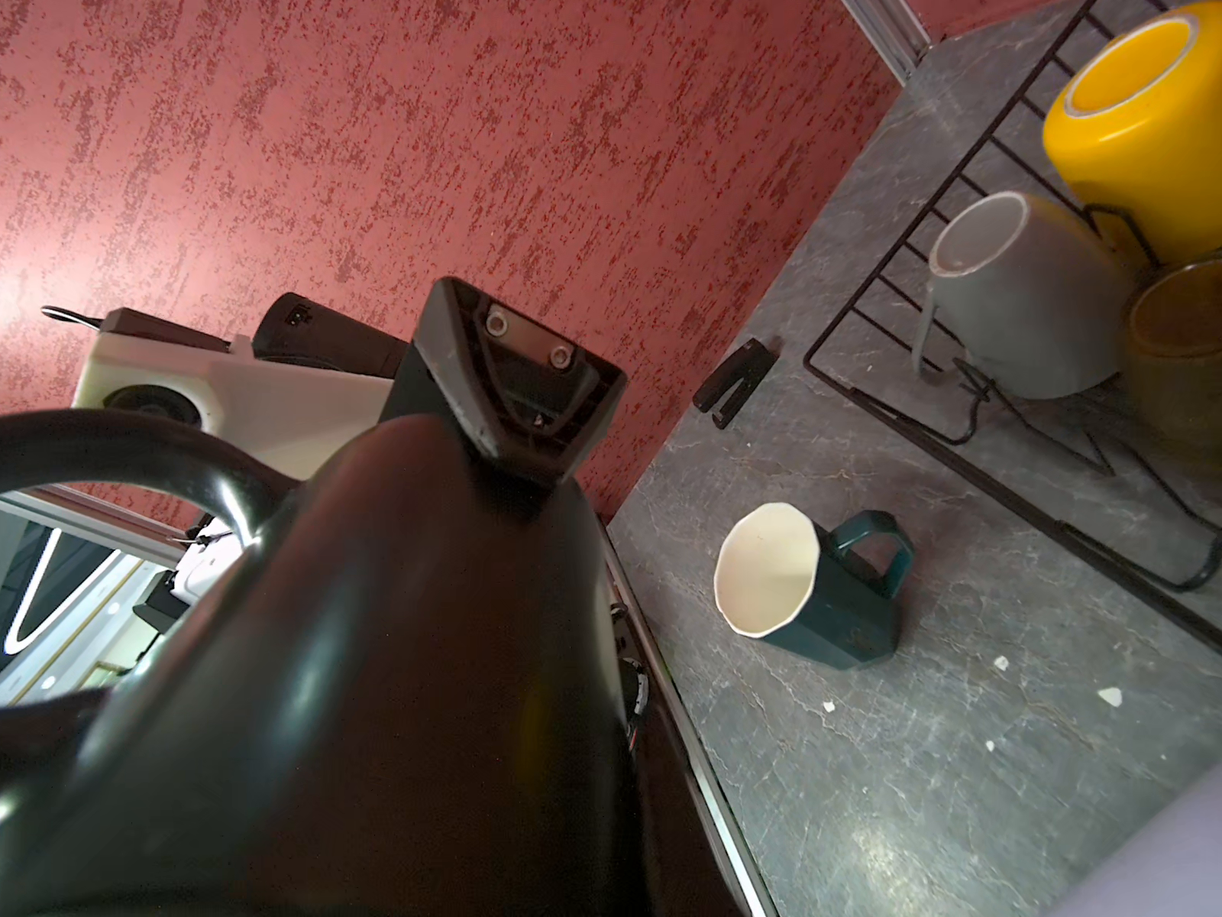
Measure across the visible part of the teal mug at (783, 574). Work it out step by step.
Physical span: about 11.7 cm
Endpoints: (717, 562), (895, 596)
Apparent span = sqrt((895 - 717)^2 + (596 - 562)^2) = 181 px
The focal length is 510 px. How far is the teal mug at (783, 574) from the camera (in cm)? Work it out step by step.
Distance = focal length * physical span / apparent span = 510 * 11.7 / 181 = 33.0 cm
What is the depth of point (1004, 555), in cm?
32.6
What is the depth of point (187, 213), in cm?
55.5
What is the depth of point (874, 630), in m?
0.33
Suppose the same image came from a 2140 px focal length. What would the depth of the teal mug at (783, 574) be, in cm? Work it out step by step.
Distance = focal length * physical span / apparent span = 2140 * 11.7 / 181 = 138.3 cm
